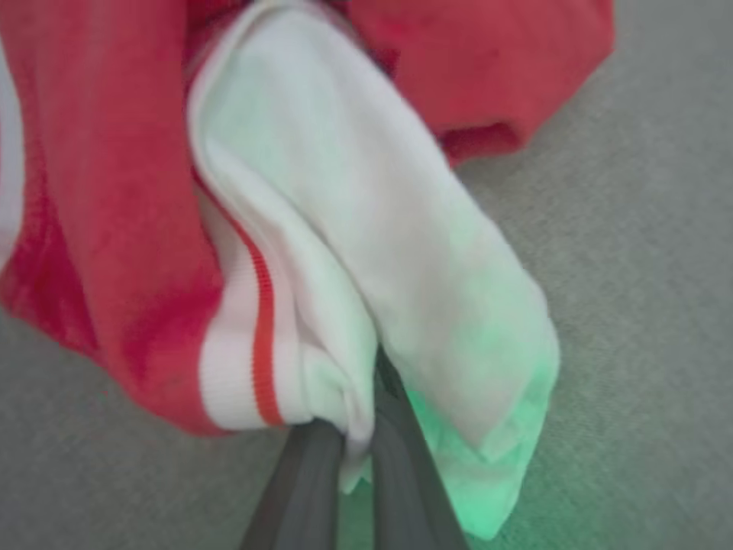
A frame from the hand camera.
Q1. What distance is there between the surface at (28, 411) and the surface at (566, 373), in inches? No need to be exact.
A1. 6 inches

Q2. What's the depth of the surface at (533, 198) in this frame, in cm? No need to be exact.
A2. 12 centimetres

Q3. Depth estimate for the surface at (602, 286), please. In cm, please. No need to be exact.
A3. 12 centimetres

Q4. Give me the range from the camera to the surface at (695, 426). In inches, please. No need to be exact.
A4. 4 inches

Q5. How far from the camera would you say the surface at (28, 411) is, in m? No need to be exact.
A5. 0.09 metres

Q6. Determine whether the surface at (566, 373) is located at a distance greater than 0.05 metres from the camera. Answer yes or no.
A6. yes

